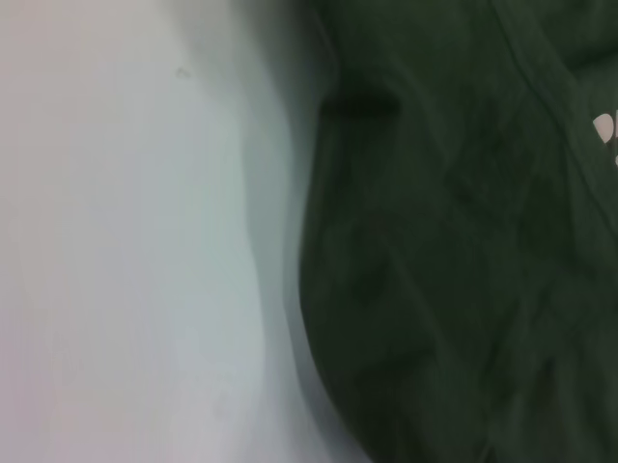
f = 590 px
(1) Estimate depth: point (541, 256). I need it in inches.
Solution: 9.3 inches from the camera.
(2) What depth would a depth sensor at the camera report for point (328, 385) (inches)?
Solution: Point (328, 385) sits about 7.6 inches away.
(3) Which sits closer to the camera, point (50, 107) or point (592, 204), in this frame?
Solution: Point (50, 107), it seems.
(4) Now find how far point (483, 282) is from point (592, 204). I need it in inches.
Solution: Roughly 2.4 inches in a straight line.
